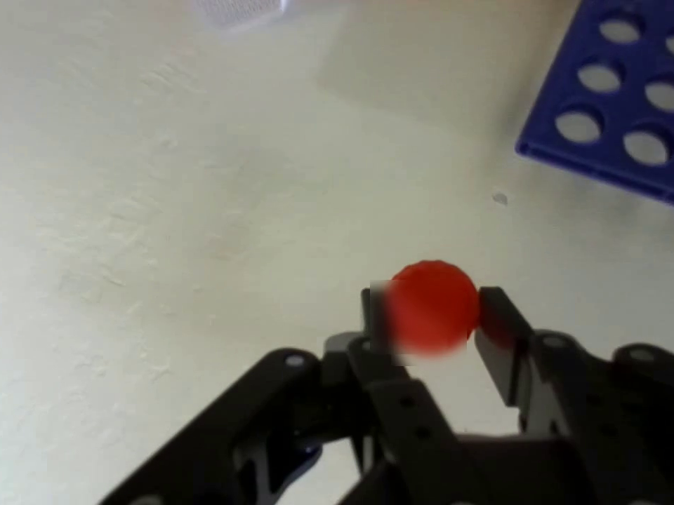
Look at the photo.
I'm wondering how far the orange-red chip located at (434, 301) is from pixel (587, 453). (in centimeters) Number only.
7.5
Measure how far pixel (559, 280) and pixel (664, 137) are from each other. (in centimeters) Number only.
15.0
Can you tell me whether the orange-red chip located at (434, 301) or pixel (368, 447) is closer to the camera?
pixel (368, 447)
In this image, which is closer: pixel (559, 280) or pixel (587, 453)?
pixel (587, 453)
Which one is closer up, pixel (347, 151) or pixel (664, 137)?
pixel (664, 137)
What is the distance between the camera and pixel (144, 45)? (in centimeters) Number only.
44.7
camera to pixel (406, 456) distance pls
(in centimeters) Number only.
8.3
